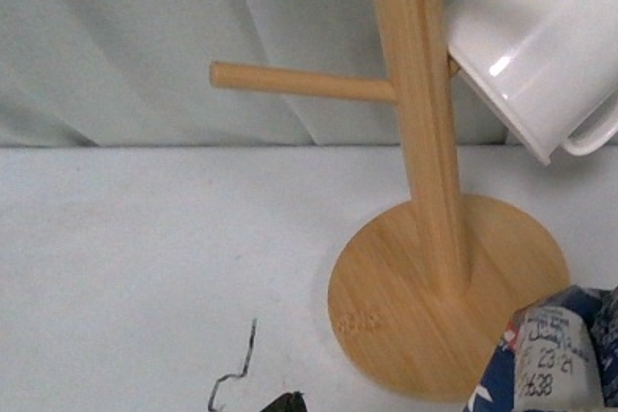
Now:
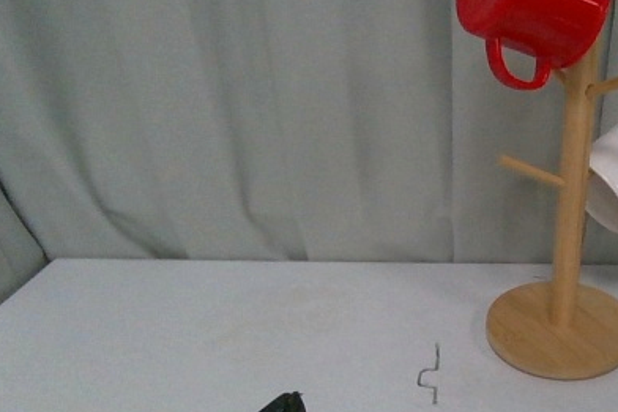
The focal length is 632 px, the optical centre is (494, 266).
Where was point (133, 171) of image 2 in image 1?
out of view
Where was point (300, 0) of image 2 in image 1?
out of view
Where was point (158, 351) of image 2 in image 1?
out of view
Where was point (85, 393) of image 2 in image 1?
out of view
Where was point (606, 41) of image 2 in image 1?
out of view
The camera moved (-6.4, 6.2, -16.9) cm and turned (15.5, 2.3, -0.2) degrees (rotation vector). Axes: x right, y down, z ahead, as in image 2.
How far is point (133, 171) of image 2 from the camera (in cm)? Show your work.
In image 1: out of view, so can't triangulate
Depth ≈ 56.1 cm
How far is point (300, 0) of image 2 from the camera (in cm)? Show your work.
In image 1: out of view, so can't triangulate
Depth ≈ 46.4 cm
